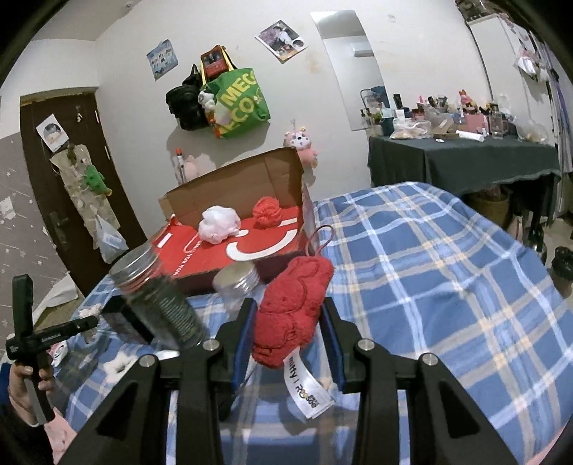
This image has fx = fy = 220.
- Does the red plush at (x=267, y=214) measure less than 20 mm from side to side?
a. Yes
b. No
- b.
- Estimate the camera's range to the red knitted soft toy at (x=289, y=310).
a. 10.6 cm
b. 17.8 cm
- a.
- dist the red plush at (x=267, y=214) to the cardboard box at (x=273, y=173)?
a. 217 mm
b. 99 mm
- b.
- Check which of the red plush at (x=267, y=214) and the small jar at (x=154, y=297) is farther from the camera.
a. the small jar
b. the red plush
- b.
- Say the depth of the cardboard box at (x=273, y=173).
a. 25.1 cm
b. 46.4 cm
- b.
